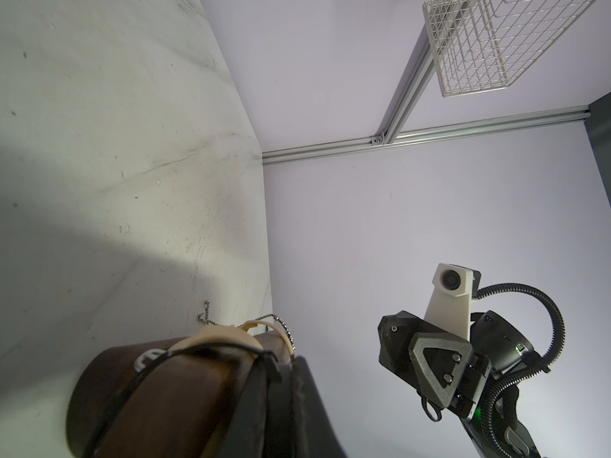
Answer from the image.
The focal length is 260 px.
**Can you tell how far point (398, 207) is from the camera?**
It's roughly 81.0 cm from the lens.

**Point (351, 348) — depth?**
74.7 cm.

**Out of point (436, 66) and point (52, 82), which one is the farther away?**
Point (436, 66) is further away.

**How far away does point (495, 179) sit from the point where this was shot?**
Depth: 81.7 cm.

